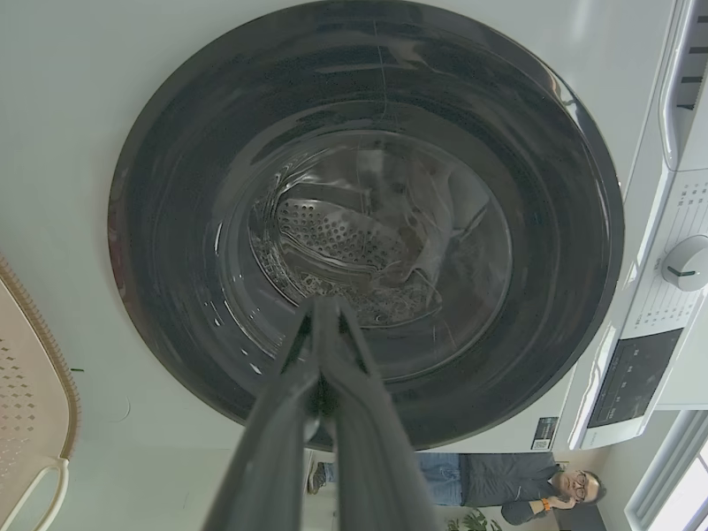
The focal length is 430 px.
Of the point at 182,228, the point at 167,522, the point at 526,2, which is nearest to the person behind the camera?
the point at 526,2

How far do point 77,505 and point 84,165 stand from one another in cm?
56.9

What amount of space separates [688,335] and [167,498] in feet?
3.34

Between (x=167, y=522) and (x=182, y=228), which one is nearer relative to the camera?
(x=182, y=228)

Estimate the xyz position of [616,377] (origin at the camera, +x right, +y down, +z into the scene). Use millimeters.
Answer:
(313, 134, 519)

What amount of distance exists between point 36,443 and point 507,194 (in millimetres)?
553

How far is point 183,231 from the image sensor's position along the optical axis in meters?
0.40

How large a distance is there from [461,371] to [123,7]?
0.47m

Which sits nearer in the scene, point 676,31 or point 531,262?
point 676,31

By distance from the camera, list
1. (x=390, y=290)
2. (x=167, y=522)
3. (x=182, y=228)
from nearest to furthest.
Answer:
(x=182, y=228)
(x=390, y=290)
(x=167, y=522)

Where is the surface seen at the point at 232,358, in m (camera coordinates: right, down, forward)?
(-0.141, 0.108, 0.482)

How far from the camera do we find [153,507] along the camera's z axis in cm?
84.3

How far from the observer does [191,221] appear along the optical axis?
1.319ft

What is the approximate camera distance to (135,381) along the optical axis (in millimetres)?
530

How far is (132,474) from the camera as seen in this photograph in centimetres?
77.9

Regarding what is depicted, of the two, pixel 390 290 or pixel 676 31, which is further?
pixel 390 290

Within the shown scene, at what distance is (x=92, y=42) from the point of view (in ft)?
1.12

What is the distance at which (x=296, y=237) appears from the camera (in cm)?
47.9

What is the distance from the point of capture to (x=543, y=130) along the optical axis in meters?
0.35

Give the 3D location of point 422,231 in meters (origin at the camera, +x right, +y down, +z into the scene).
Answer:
(0.072, -0.036, 0.461)

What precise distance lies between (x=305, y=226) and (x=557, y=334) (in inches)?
11.01

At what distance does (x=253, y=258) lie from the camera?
18.78 inches

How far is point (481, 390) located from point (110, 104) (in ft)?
1.54
